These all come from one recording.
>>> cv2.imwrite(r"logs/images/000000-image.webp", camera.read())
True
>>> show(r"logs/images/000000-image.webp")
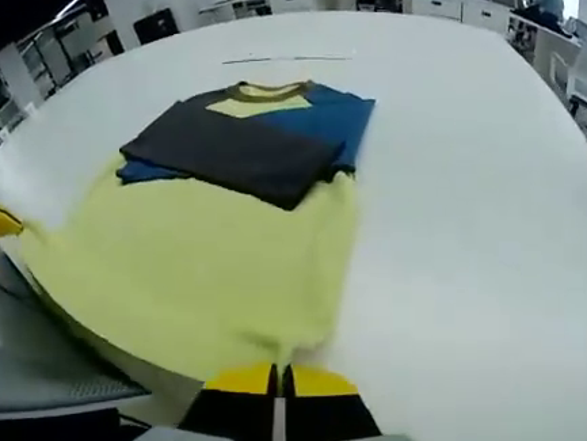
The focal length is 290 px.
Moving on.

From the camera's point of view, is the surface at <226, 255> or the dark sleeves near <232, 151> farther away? The dark sleeves near <232, 151>.
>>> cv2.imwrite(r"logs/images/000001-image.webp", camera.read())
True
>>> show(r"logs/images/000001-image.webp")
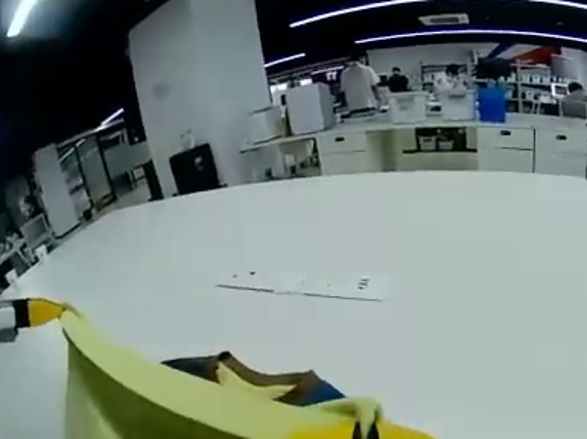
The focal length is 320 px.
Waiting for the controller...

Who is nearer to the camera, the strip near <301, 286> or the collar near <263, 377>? The collar.
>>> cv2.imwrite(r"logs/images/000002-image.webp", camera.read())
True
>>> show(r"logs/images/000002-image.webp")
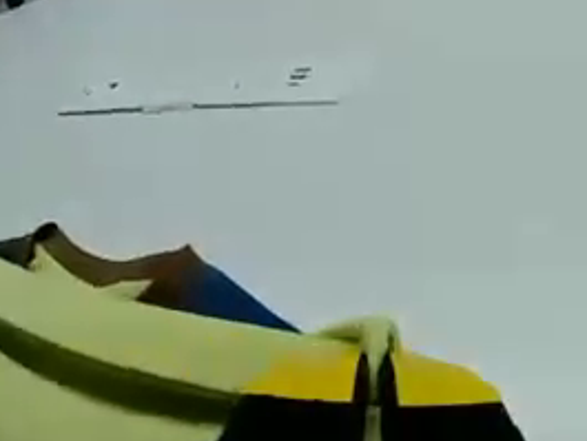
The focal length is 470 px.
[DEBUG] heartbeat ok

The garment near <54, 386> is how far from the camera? 17.9 centimetres.
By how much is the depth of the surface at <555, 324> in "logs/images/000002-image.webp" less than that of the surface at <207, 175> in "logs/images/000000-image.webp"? 13.4 centimetres.
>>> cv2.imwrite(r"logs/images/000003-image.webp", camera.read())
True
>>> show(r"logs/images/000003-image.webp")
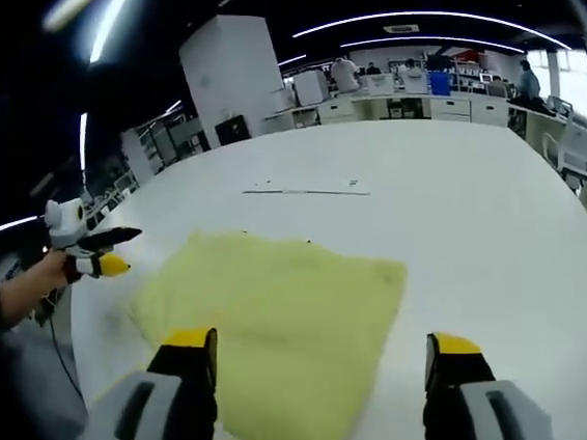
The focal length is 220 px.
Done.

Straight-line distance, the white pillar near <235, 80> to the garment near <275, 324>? 294.8 centimetres.
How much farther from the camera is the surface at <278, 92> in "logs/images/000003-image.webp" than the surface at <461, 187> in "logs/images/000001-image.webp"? 154.0 centimetres.
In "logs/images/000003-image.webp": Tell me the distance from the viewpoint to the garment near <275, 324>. 18.9 centimetres.
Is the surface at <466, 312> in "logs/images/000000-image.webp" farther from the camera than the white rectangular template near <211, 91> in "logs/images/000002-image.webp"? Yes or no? No.
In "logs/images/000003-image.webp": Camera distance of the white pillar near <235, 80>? 232.1 centimetres.
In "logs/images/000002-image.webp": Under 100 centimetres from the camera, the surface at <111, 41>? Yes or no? Yes.
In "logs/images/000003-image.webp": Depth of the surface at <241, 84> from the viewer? 239.4 centimetres.
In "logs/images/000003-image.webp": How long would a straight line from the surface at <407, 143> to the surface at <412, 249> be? 40.0 centimetres.
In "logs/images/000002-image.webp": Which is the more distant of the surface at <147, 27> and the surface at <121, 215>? The surface at <147, 27>.
